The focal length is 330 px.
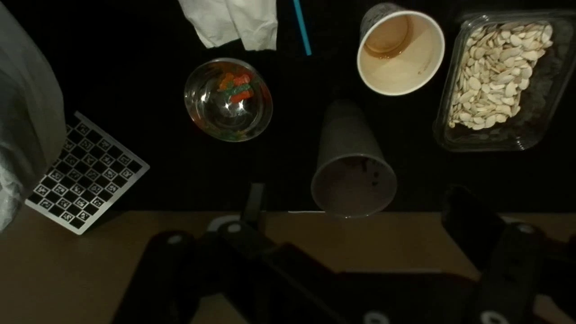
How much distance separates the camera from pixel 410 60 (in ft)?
1.354

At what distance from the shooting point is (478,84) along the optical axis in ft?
1.472

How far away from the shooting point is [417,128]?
51.9 cm

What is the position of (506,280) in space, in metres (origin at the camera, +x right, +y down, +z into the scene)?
(0.054, 0.030, 0.084)

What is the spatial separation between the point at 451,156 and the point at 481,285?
0.516 m

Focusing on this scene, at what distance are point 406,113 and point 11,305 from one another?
0.679 m

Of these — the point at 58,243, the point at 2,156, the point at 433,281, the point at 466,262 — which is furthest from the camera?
the point at 58,243

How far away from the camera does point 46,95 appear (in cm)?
28.7

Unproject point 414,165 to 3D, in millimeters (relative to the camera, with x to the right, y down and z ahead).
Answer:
(209, 3, 559)

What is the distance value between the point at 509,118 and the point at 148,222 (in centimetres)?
64.4

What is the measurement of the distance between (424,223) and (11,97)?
0.596m

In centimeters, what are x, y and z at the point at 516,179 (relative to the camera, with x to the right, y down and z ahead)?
(38.4, 2.8, 56.3)

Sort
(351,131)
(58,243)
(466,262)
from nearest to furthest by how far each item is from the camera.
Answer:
(351,131) < (466,262) < (58,243)

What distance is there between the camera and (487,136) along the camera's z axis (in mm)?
484

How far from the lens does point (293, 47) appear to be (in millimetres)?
461

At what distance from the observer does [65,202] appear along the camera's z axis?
603 mm

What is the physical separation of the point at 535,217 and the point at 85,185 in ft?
2.674

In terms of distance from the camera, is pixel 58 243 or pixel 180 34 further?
pixel 58 243

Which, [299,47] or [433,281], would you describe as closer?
[433,281]

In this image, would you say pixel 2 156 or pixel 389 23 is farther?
pixel 389 23

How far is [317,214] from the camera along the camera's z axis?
2.097ft

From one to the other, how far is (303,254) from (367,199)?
0.323 meters

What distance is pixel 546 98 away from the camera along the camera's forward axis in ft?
1.406
